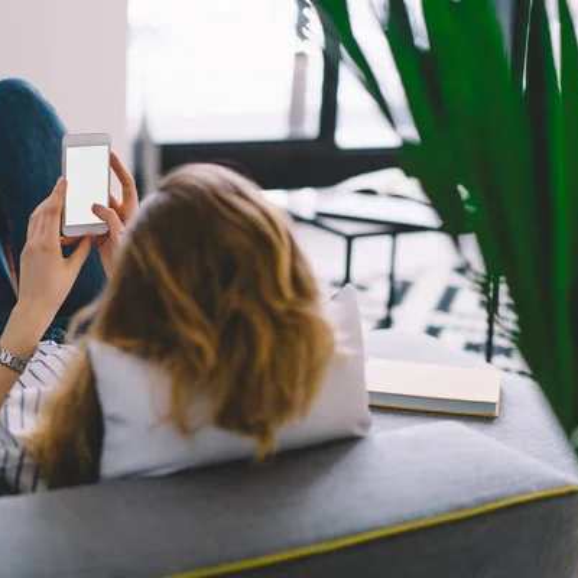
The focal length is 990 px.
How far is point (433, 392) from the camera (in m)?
1.427
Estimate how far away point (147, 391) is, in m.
0.863
